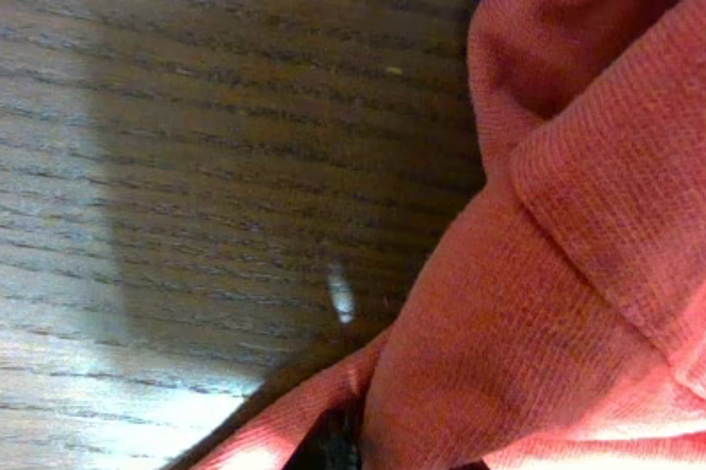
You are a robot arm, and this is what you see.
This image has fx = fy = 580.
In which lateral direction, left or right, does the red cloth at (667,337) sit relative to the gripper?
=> Right.
